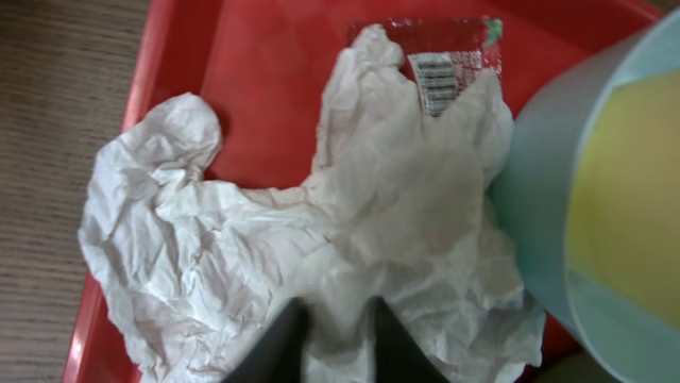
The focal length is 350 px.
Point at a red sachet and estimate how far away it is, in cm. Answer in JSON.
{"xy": [441, 48], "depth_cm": 11.4}
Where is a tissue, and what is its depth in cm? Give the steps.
Location: (266, 245)
Edge pixels: (85, 203), (490, 203)
Size in the image = 490 - 85 = 405 px
Actual size: about 11.9 cm
Distance = focal length * actual size / size in the image = 350 * 11.9 / 405 = 10.3 cm
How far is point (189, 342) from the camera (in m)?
0.106
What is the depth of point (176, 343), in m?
0.105
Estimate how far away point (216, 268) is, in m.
0.103
